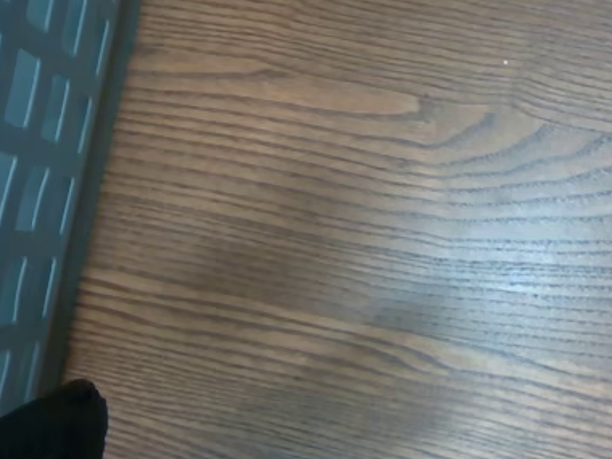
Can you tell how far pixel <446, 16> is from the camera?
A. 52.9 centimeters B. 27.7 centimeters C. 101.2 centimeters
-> B
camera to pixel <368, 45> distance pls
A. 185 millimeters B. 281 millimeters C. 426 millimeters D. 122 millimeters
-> B
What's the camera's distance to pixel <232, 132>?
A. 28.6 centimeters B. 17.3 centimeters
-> A
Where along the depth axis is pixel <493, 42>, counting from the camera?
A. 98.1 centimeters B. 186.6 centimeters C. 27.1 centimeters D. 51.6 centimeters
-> C
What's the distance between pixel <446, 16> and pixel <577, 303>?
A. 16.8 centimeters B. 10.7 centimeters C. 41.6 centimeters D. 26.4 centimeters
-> A
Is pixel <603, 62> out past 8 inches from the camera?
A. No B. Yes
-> B
